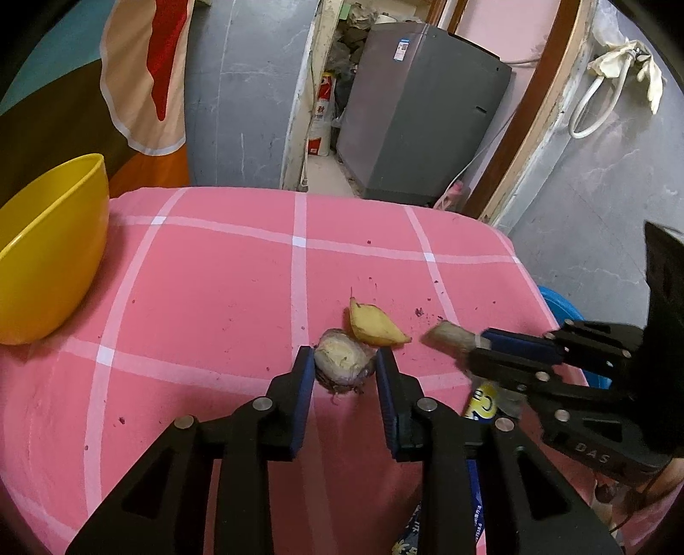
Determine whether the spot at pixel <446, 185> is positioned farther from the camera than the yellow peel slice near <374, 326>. yes
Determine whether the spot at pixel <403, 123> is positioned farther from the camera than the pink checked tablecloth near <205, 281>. yes
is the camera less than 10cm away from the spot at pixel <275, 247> no
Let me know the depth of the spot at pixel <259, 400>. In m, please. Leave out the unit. 0.08
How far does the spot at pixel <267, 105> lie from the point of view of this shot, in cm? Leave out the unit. 42
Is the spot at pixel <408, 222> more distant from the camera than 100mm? yes
